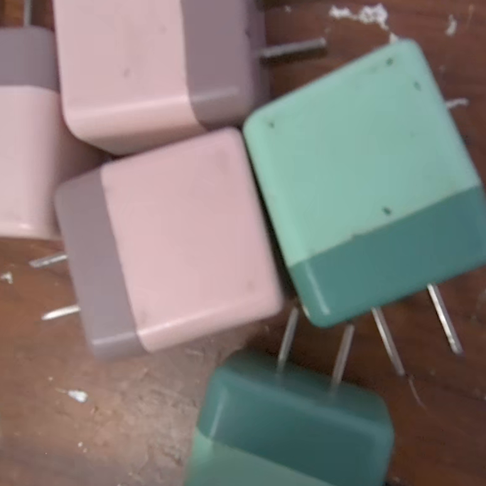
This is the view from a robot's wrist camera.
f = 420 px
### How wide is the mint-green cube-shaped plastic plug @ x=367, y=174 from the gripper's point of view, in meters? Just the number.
0.043

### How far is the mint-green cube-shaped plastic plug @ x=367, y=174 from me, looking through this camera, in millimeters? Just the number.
91

